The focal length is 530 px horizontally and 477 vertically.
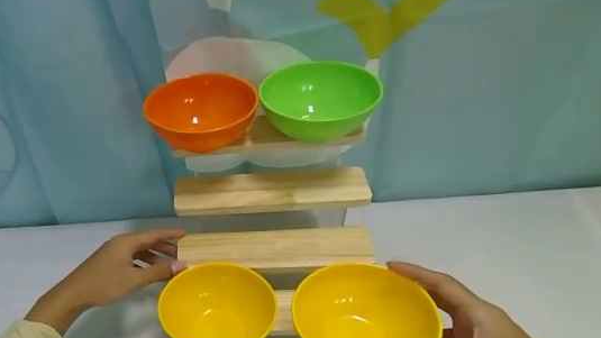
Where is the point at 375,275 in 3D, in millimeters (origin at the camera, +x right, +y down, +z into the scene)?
(62, 100, 482)

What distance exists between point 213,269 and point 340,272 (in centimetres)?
12.4

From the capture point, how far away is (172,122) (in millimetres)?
557

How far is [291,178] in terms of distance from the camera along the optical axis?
1.957ft

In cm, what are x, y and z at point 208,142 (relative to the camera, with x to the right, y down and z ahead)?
(-9.0, -3.1, 54.9)

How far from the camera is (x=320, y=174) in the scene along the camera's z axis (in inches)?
23.88

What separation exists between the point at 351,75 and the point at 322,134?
66mm

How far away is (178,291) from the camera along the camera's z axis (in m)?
0.517

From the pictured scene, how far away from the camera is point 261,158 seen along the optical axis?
0.712 m

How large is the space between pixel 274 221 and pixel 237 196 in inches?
6.93

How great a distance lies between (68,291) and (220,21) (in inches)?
12.86

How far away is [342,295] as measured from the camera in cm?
47.9

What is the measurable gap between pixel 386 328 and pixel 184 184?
0.855 feet

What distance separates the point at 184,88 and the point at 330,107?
149 mm

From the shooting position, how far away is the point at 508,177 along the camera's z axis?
0.784 meters

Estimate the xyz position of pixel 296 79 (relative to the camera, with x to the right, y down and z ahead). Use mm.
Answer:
(-6, -97, 564)

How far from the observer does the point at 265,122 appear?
57.9 centimetres

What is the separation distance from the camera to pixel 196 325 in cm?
52.1
